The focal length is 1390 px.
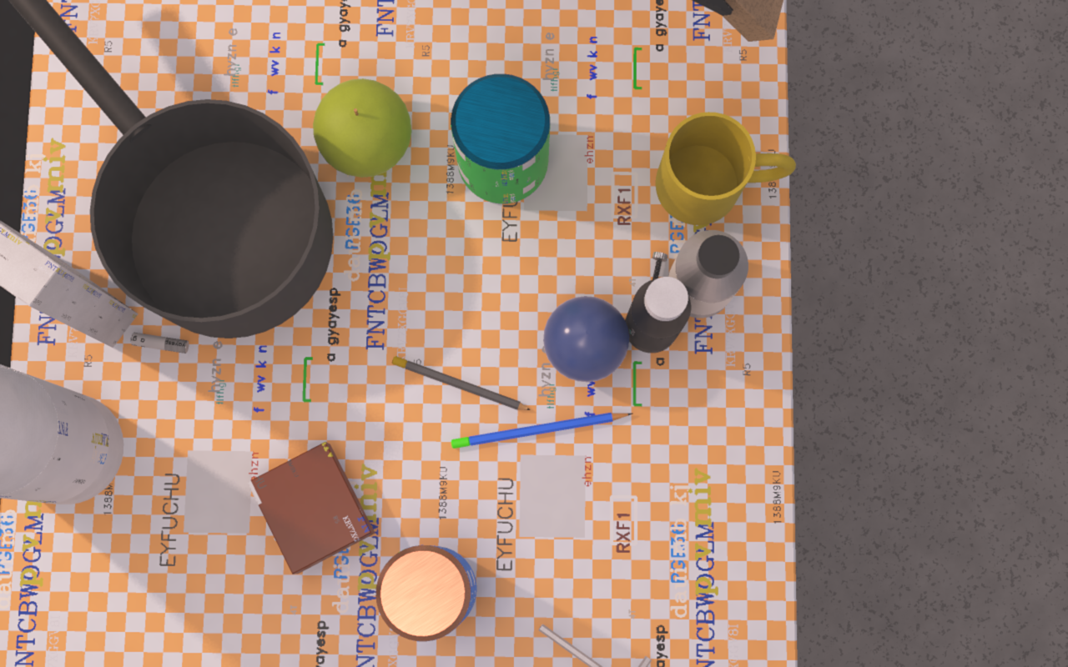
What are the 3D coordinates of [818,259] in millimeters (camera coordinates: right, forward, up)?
(387, 1899, 101)

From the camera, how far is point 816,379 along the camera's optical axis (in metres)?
1.873

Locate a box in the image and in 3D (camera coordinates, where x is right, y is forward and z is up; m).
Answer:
(310, 508), at (-0.171, 1.066, -0.134)

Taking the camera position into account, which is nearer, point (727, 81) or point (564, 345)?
point (564, 345)

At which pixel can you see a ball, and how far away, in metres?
(586, 338), 1.048 metres

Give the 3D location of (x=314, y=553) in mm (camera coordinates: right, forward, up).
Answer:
(-167, 1060, -167)

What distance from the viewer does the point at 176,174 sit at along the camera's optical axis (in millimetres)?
1132

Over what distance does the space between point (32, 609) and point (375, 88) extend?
484 mm

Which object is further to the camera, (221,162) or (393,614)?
(221,162)

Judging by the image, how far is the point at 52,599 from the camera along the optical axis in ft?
3.550

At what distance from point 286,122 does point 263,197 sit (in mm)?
66

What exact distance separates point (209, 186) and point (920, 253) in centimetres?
110.5

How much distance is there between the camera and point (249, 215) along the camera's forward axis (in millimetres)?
1126

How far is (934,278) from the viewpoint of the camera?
1896 millimetres

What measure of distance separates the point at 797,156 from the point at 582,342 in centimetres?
96.6

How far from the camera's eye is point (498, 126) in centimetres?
102.9

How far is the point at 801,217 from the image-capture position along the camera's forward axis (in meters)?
1.908

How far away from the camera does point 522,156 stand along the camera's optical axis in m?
1.026

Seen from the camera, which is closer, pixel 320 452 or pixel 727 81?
pixel 320 452
